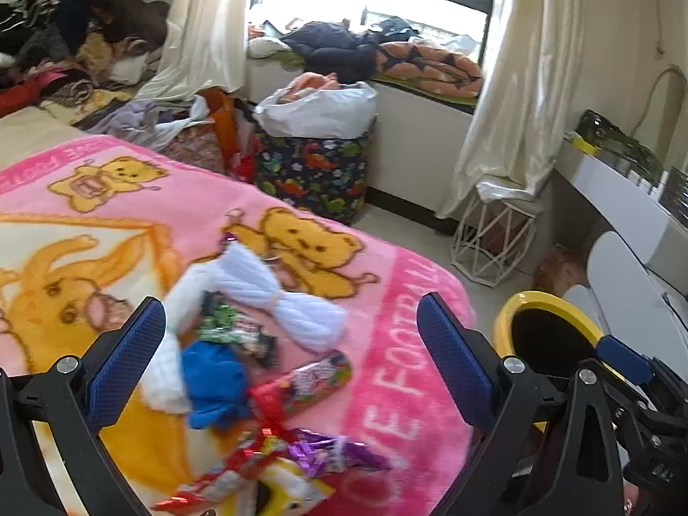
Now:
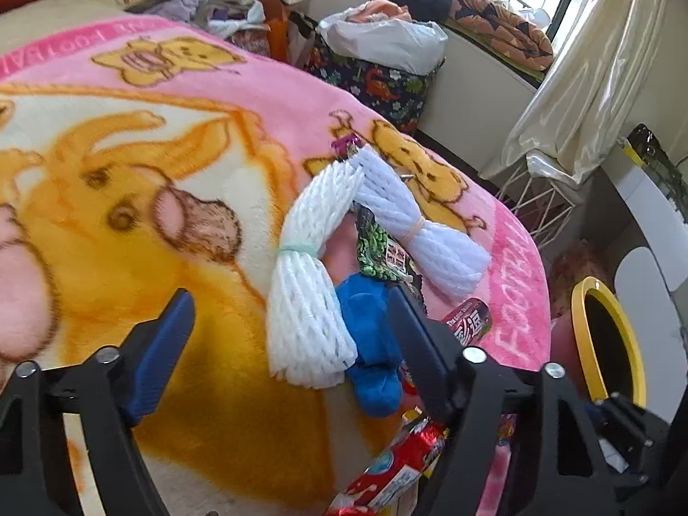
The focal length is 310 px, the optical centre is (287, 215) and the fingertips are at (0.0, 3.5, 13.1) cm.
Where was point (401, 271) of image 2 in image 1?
[248, 335]
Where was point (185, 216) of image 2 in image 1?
[105, 312]
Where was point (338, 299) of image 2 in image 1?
[183, 357]
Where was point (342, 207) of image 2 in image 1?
[192, 296]
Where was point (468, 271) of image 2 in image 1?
[320, 327]
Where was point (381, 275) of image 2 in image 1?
[216, 340]
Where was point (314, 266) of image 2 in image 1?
[168, 338]
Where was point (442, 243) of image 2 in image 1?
[294, 309]
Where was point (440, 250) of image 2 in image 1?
[291, 315]
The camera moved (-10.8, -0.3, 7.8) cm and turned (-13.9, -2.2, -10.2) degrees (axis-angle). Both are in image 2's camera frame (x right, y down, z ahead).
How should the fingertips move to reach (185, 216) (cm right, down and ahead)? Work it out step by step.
In image 1: (105, 312)
Lens distortion: too large to triangulate
Estimated depth ≈ 19.3 cm
Right of the camera ≈ -6.6 cm
Down from the camera ≈ 0.1 cm
From the fingertips = (right, down, depth) − fingertips = (-6.6, 0.1, 19.3) − (0.0, 3.5, 13.1) = (-6.6, -3.4, 6.2) cm
Would closing now pinch that exact spot? no
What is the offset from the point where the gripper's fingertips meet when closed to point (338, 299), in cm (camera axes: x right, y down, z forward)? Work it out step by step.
In image 1: (183, 357)
Lens distortion: too large to triangulate
Estimated depth ≈ 14.8 cm
Right of the camera ≈ 2.6 cm
Down from the camera ≈ 4.1 cm
From the fingertips = (right, down, depth) − fingertips = (2.6, 4.1, 14.8) − (0.0, 3.5, 13.1) = (2.6, 0.6, 1.7) cm
Would closing now pinch that exact spot? maybe
